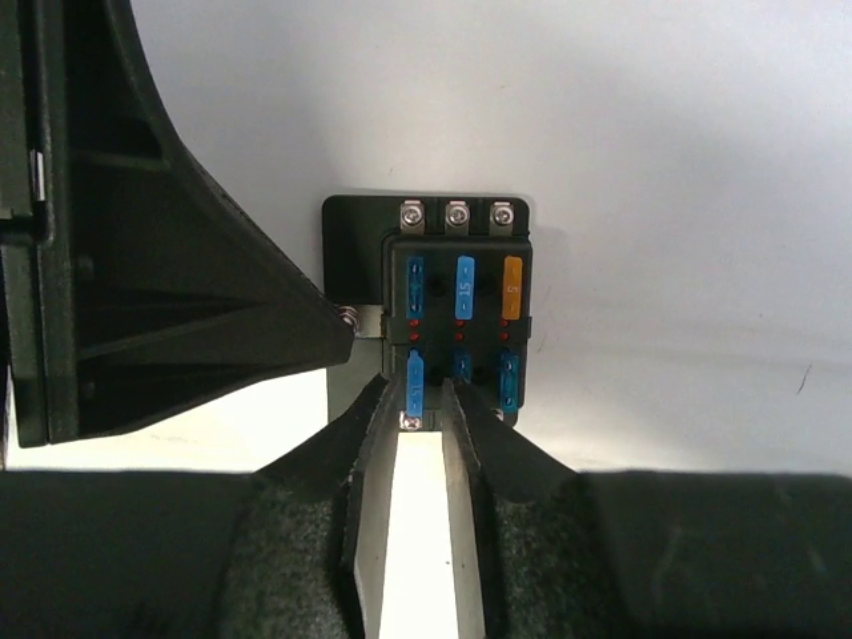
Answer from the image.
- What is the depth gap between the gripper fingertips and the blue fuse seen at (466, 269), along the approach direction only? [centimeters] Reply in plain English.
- Still 4.2 centimeters.
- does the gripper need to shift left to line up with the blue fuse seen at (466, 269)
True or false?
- false
